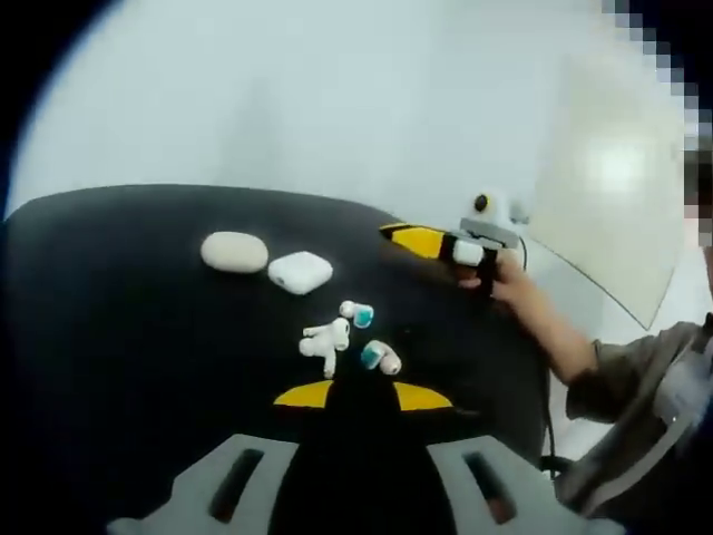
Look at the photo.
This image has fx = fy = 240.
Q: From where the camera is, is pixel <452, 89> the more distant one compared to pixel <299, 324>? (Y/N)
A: Y
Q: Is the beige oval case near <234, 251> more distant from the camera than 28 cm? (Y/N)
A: N
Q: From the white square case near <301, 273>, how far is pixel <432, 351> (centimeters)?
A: Approx. 12.7 cm
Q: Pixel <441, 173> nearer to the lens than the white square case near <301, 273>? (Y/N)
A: N
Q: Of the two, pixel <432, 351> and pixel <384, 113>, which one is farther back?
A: Pixel <384, 113>
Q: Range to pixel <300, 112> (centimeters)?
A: Approx. 48.6 cm
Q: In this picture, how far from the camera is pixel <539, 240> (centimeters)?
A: Approx. 56.8 cm
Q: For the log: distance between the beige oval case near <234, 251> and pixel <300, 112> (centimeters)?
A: Approx. 50.8 cm
